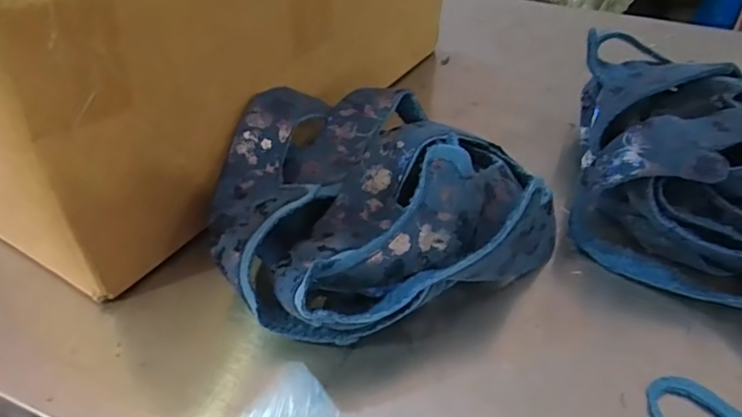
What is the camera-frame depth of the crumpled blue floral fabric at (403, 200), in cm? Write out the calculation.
Edge pixels: (210, 219), (556, 219)
True size across the view ~ 25.5 cm
Apparent size = 556 - 210 = 346 px
Focal length ~ 540 px
Distance = focal length * true size / apparent size = 540 * 25.5 / 346 = 39.8 cm
